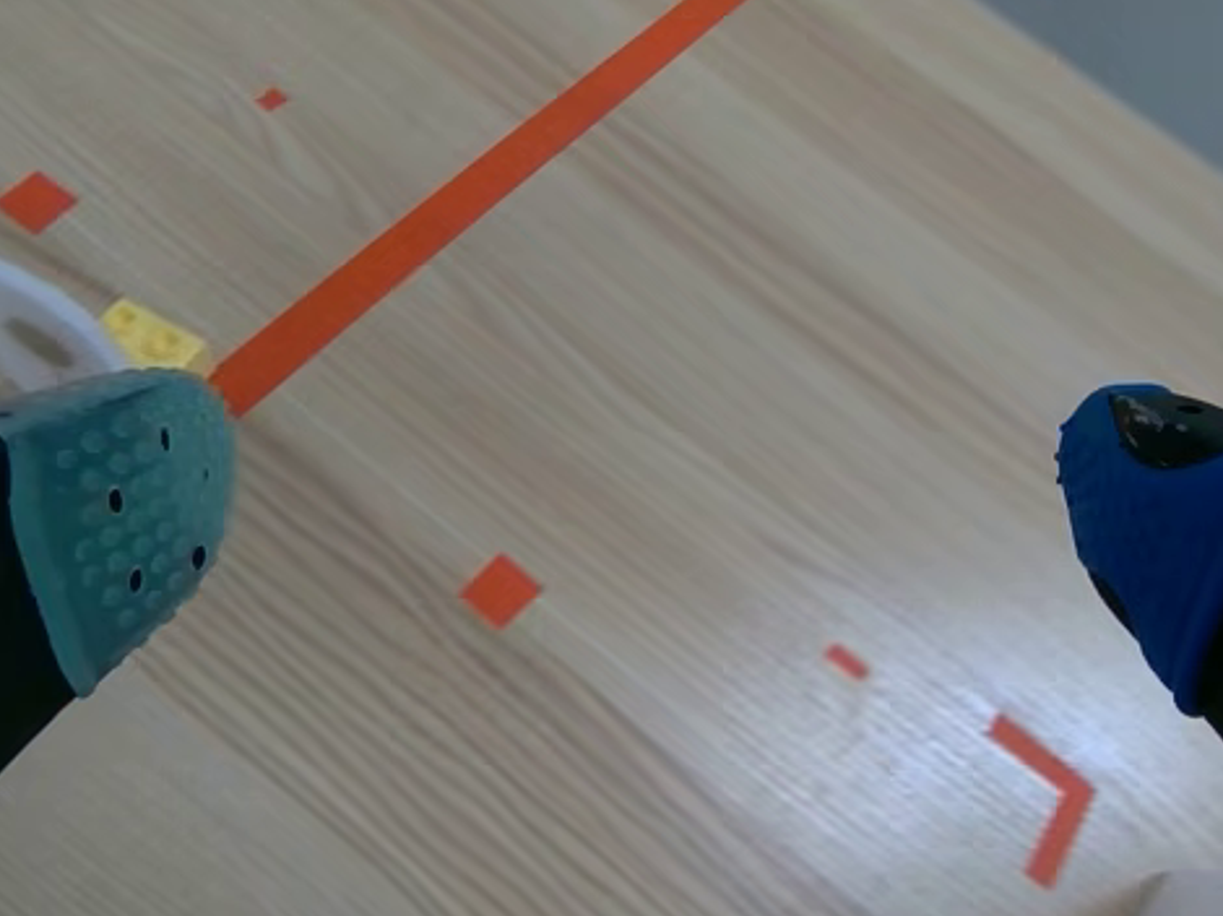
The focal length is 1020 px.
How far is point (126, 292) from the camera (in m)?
0.349
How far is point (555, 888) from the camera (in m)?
0.303
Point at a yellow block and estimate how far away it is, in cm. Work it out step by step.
Location: (154, 329)
Endpoints: (103, 316), (201, 370)
Span in the image = √((201 - 103)² + (370 - 316)²) = 112 px
Real span ≈ 3.7 cm
Distance = focal length × real span / span in the image = 1020 × 3.7 / 112 = 33.7 cm
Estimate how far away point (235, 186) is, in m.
0.378
